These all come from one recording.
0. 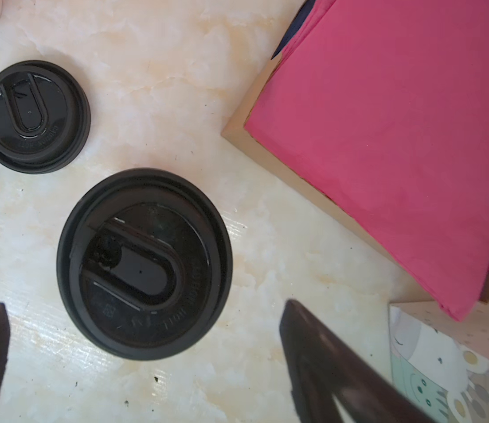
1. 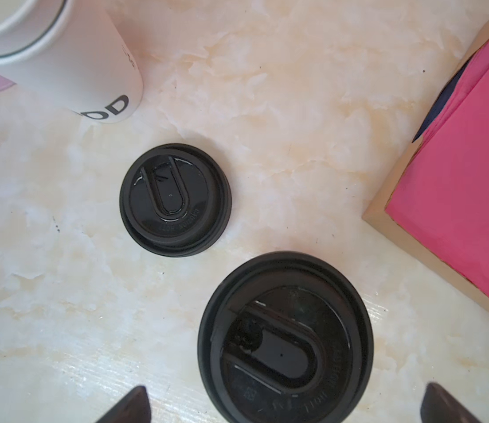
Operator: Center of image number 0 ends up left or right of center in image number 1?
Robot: Right.
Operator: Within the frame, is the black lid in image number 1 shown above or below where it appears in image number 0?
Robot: Below.
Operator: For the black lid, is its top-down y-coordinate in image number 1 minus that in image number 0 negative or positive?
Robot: Positive.
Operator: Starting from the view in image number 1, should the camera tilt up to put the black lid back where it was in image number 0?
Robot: No.
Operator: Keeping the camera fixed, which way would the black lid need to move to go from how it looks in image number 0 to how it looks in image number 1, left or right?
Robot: Right.
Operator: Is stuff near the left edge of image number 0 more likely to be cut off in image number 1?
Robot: No.
